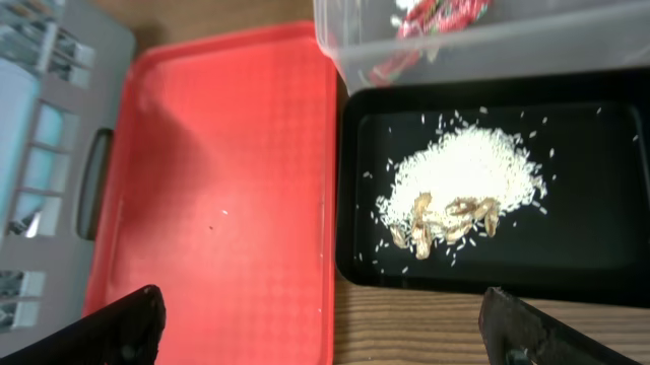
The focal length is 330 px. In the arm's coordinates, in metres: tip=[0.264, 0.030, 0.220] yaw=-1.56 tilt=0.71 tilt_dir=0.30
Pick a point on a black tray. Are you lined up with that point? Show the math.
Black tray: at (572, 257)
Where the gripper would land if lowered straight down: (381, 277)
Offset right in the image ≈ 0.161 m
Offset up in the image ≈ 0.017 m
Image right, in the arm's axes = (cos(yaw), sin(yaw)) = (cos(-1.56), sin(-1.56)) = (0.011, -1.000)
Image up, in the arm's axes = (-sin(yaw), cos(yaw)) = (1.000, 0.011)
Move = offset right · image right + offset up · image up = 0.161 · (0.011, -1.000) + 0.017 · (1.000, 0.011) = (0.019, -0.161) m
New position = tip + move = (0.264, 0.030) + (0.019, -0.161) = (0.283, -0.131) m
Distance to move = √(0.019² + (-0.161)²) = 0.162 m
Lined up (within 0.02 m)? 0.162 ≥ 0.02, so no
